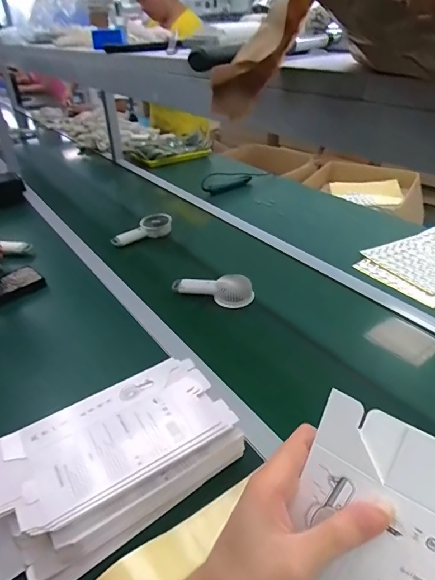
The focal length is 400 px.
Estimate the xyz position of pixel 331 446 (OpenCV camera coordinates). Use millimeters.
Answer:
(72, 99, 251)

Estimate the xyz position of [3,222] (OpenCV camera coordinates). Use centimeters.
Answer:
(-68.7, -21.6, 127.8)

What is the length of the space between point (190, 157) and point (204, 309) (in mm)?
968

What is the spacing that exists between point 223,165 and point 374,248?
100.9cm

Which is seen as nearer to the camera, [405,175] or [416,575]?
[416,575]

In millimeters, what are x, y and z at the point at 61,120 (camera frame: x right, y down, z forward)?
(-875, -951, 2238)

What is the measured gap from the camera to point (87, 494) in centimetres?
45.8

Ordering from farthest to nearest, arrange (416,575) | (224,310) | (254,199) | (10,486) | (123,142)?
(123,142) → (254,199) → (224,310) → (10,486) → (416,575)

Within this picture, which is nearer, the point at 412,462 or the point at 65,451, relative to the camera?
the point at 412,462

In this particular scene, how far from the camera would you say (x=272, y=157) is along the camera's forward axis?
198.6 cm

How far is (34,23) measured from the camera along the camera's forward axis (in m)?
0.860

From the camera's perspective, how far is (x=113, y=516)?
1.504ft

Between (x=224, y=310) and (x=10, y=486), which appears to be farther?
(x=224, y=310)

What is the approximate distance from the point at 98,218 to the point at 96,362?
505 millimetres

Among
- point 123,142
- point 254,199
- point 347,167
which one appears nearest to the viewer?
point 254,199

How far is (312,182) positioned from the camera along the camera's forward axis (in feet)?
6.314

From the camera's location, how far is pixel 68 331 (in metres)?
0.976

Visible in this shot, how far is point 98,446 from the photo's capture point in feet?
1.695

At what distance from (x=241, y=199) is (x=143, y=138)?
712mm

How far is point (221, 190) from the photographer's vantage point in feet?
4.453

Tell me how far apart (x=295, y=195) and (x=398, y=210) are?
0.476m

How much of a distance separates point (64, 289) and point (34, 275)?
0.091m

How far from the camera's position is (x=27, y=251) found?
1.102 metres
